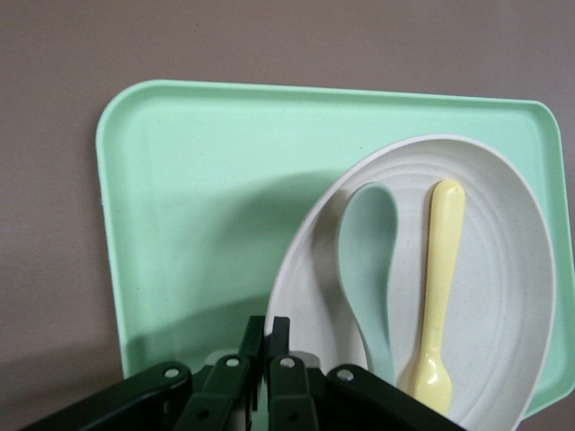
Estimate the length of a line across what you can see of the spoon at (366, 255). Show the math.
True size ≈ 8.3 cm
Edges: (365, 349), (367, 183)
Size in the image = sqrt((367 - 365)^2 + (349 - 183)^2) = 166 px
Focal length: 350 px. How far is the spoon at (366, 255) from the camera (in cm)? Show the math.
Depth = focal length * true size / size in the image = 350 * 8.3 / 166 = 17.5 cm
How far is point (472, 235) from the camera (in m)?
0.209
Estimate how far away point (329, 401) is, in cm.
10.8
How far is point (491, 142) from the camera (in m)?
0.298
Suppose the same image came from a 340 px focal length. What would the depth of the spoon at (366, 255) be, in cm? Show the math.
Depth = focal length * true size / size in the image = 340 * 8.3 / 166 = 17.0 cm
